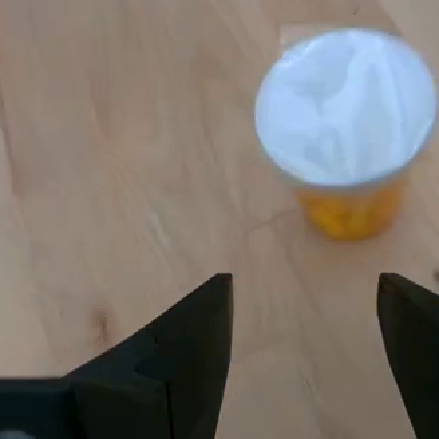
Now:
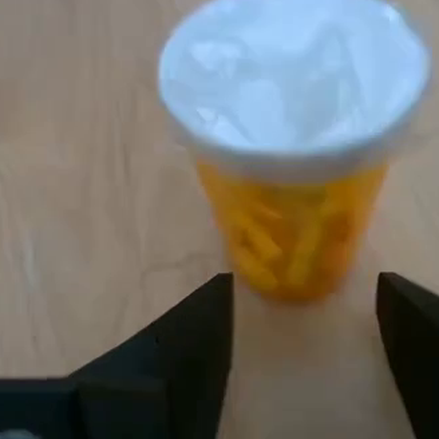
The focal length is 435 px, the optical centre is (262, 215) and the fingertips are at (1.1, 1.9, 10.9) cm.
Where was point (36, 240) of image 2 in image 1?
[159, 215]
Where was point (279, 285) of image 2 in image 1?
[344, 231]
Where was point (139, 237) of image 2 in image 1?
[235, 204]
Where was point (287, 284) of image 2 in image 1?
[350, 230]
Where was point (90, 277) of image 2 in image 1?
[206, 239]
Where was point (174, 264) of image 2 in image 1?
[265, 223]
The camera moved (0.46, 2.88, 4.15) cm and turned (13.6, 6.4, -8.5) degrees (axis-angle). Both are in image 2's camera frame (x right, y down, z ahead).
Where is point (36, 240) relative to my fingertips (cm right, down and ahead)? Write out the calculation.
In image 1: (159, 215)
Lens distortion: small
Corrected for the turn = (159, 215) rotated by (-13.6, -6.4, 8.5) degrees = (96, 302)
Parallax in y = 302 - 240 = 62 px
Pixels from centre = 302 - 215 = 87 px
Depth = (focal length * move down - pixels from centre * move ahead) / parallax = (435 * 2.88 - 87 * 4.15) / 62 = (1252.8 - 361.05) / 62 = 891.75 / 62 = 14.4 cm
Right of the camera = (x - centre x) * depth / focal length = (36 - 262) * 14.4 / 435 = -7.5 cm
Down from the camera = (y - centre y) * depth / focal length = (240 - 215) * 14.4 / 435 = 0.8 cm
Offset = (right, down, depth) - fingertips = (-7.5, 0.8, 14.4) - (1.1, 1.9, 10.9) = (-8.6, -1.1, 3.5) cm
Between the fingers? no
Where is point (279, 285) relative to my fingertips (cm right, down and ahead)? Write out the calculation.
In image 1: (344, 231)
Lens distortion: small
Corrected for the turn = (344, 231) rotated by (-13.6, -6.4, 8.5) degrees = (286, 345)
Parallax in y = 345 - 285 = 60 px
Pixels from centre = 345 - 215 = 130 px
Depth = (focal length * move down - pixels from centre * move ahead) / parallax = (435 * 2.88 - 130 * 4.15) / 60 = (1252.8 - 539.5) / 60 = 713.3 / 60 = 11.9 cm
Right of the camera = (x - centre x) * depth / focal length = (279 - 262) * 11.9 / 435 = 0.5 cm
Down from the camera = (y - centre y) * depth / focal length = (285 - 215) * 11.9 / 435 = 1.9 cm
Offset = (right, down, depth) - fingertips = (0.5, 1.9, 11.9) - (1.1, 1.9, 10.9) = (-0.6, 0.0, 1.0) cm
Between the fingers? maybe
